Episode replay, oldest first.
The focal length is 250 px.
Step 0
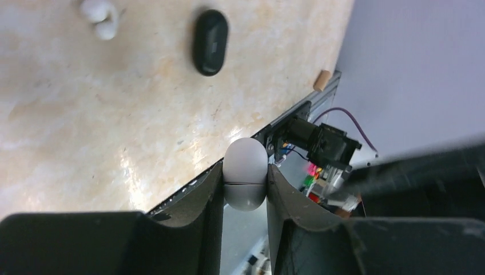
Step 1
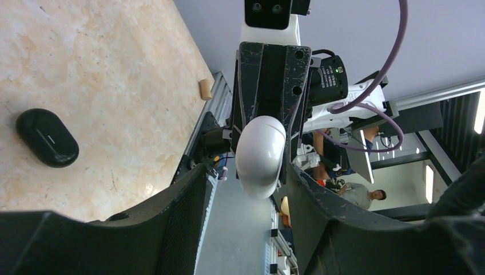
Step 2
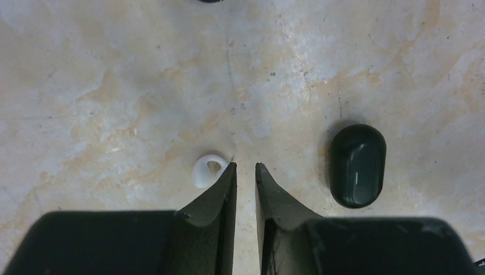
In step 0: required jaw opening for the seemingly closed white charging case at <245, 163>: 22 mm.
